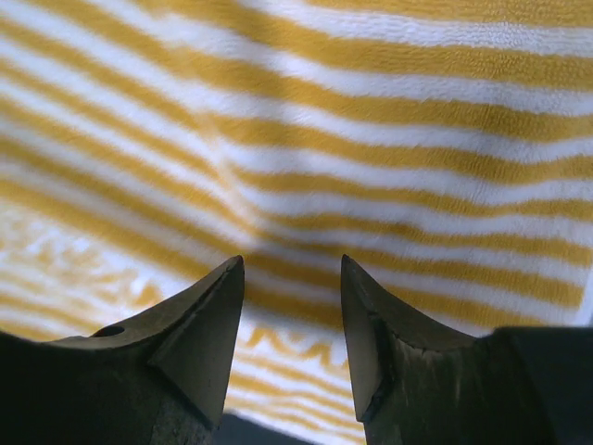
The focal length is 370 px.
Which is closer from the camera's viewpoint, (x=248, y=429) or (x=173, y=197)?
(x=173, y=197)

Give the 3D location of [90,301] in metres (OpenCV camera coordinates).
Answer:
(-0.118, 0.045, 0.200)

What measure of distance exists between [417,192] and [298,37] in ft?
0.218

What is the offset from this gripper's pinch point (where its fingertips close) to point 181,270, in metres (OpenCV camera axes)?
(-0.054, 0.005, 0.025)

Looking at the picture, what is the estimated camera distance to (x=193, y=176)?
5.68 inches

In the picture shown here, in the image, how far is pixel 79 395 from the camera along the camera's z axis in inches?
1.88

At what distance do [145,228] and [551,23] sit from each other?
0.542 feet

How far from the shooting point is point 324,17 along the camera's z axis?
10.5 centimetres

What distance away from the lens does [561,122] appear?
11.1 centimetres

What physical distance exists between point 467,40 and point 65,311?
236 mm

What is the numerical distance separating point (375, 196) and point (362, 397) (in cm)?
7.1

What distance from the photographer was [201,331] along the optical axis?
0.090 metres

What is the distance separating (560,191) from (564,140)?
0.063 feet

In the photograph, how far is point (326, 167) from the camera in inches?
5.22

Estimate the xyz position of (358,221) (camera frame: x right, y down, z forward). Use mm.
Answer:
(21, 0, 144)

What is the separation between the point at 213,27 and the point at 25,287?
0.606ft

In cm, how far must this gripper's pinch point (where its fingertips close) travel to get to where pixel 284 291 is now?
2.8

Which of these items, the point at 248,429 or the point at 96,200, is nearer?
the point at 96,200

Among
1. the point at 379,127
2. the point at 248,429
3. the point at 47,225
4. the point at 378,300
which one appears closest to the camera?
the point at 378,300

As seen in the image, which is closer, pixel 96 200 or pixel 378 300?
pixel 378 300

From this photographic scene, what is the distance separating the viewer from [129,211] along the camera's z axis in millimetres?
161

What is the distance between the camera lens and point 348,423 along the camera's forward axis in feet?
0.758

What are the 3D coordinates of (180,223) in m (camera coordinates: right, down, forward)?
(-0.054, 0.001, 0.160)

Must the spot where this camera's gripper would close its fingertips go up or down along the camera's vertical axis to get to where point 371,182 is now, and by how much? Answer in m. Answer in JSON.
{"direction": "up", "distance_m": 0.032}

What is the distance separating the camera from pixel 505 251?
141 mm

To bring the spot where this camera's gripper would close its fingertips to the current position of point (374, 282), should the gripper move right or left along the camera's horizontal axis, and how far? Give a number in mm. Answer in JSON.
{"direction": "right", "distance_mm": 27}

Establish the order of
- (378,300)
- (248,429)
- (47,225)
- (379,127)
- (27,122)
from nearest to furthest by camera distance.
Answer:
1. (378,300)
2. (379,127)
3. (27,122)
4. (47,225)
5. (248,429)
